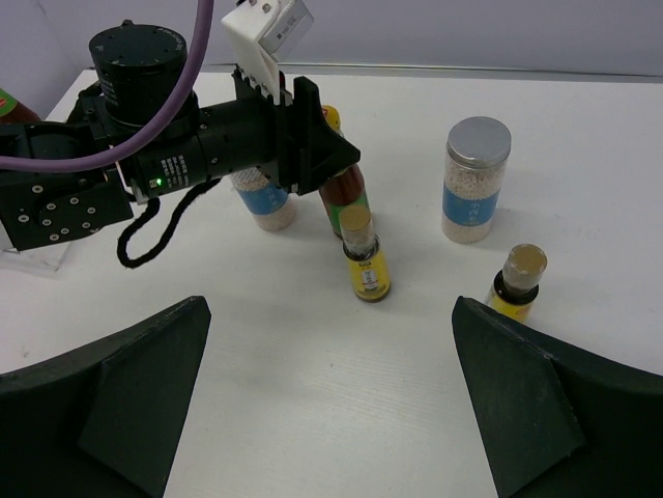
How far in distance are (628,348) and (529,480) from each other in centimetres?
40.2

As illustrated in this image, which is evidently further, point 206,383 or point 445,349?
point 206,383

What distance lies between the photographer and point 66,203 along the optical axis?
0.272 m

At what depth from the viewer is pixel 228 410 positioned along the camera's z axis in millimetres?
447

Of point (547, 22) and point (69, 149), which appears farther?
point (547, 22)

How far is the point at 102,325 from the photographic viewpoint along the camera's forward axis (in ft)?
1.759

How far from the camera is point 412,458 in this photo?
1.279 ft

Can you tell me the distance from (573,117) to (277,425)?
0.550m

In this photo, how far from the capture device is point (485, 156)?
37.0 cm

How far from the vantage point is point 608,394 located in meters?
0.064

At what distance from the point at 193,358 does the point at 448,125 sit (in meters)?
0.550

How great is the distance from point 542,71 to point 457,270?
402 millimetres

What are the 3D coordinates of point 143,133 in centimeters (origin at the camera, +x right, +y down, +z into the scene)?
(-11.5, -7.1, 25.3)

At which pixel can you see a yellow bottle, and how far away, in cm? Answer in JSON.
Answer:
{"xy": [367, 272], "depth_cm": 41.2}

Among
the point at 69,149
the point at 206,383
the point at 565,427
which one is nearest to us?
the point at 565,427

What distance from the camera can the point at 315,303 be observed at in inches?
19.33

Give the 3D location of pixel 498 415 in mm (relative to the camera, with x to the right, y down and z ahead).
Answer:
(45, 44, 106)

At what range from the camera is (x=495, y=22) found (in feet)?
1.982
